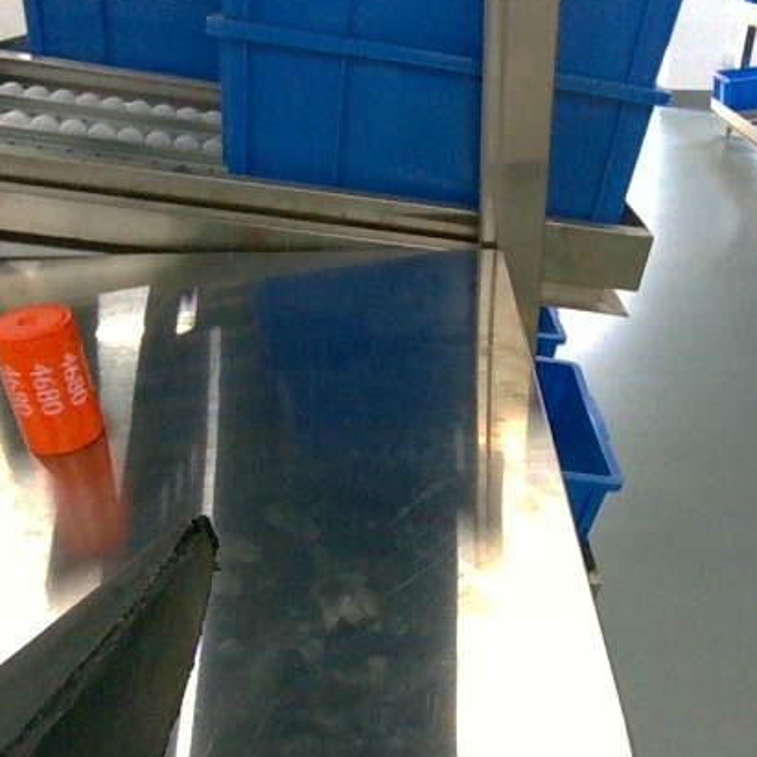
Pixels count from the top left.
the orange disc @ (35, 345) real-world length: 9 cm
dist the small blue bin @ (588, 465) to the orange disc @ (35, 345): 90 cm
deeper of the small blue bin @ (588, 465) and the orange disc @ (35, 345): The small blue bin
